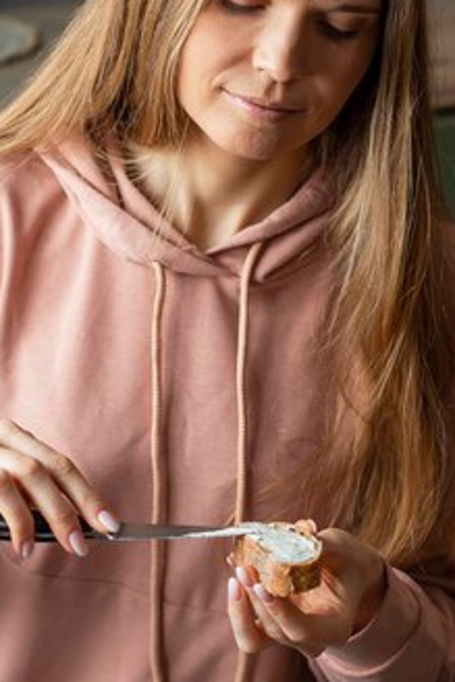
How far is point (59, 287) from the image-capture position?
5.20 ft

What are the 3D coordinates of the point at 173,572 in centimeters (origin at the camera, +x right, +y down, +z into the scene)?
(-4, 19, 159)

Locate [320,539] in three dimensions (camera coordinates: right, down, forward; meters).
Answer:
(0.06, 0.14, 1.33)

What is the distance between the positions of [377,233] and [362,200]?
1.2 inches

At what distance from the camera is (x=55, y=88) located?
1.57 metres

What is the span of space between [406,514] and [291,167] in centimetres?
30

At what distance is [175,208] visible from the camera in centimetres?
159

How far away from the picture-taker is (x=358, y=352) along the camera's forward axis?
5.16ft

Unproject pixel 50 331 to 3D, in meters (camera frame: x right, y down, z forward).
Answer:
(-0.14, -0.01, 1.58)

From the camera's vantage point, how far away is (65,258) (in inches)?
62.4

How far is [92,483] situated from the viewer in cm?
157

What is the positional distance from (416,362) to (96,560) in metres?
0.30

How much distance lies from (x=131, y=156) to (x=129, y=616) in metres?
0.38

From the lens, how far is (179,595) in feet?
5.23

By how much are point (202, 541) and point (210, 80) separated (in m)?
0.38

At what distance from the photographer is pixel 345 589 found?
136cm

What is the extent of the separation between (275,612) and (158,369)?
333mm

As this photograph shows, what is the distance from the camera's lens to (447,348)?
5.23ft
